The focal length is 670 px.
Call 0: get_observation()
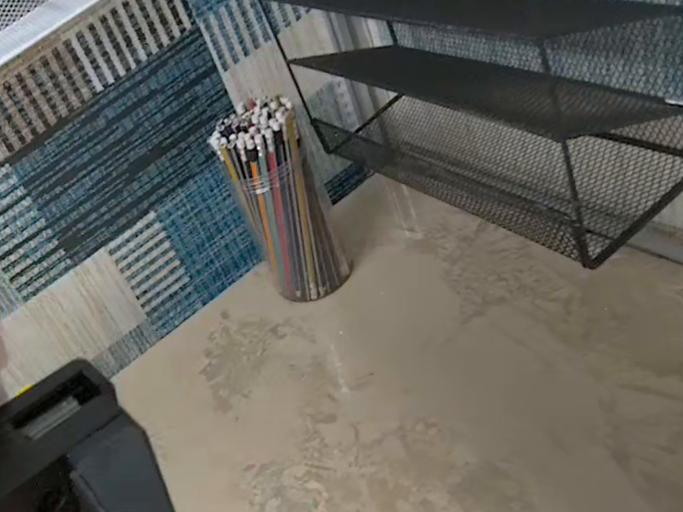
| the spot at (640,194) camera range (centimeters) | 55.7 |
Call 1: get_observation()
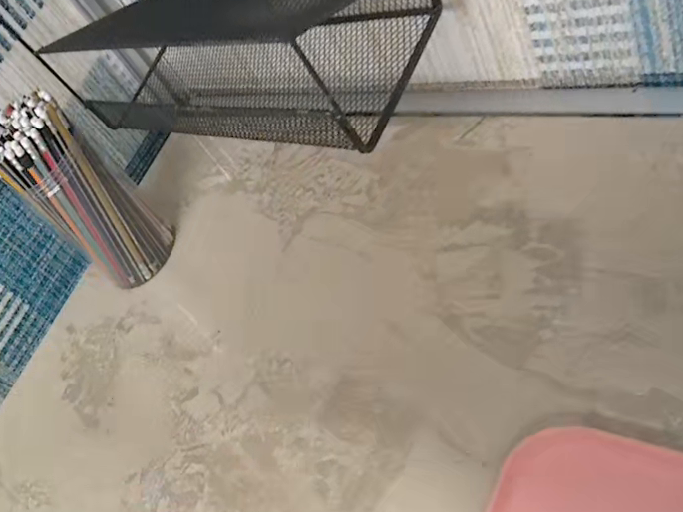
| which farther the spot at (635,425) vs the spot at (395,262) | spot at (395,262) |
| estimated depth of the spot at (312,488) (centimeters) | 44.6 |
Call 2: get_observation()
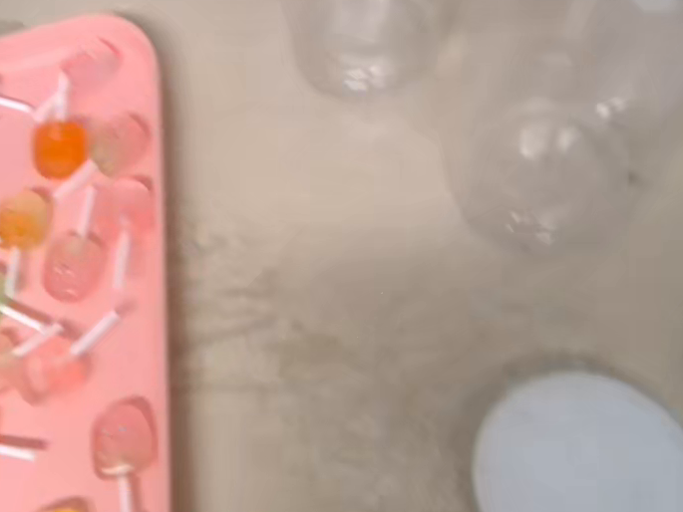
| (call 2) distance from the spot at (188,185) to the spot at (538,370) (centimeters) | 13.0 |
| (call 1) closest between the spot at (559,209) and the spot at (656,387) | spot at (656,387) |
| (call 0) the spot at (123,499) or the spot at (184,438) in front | spot at (123,499) |
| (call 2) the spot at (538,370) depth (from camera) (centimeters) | 21.7 |
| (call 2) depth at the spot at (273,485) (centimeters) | 20.6 |
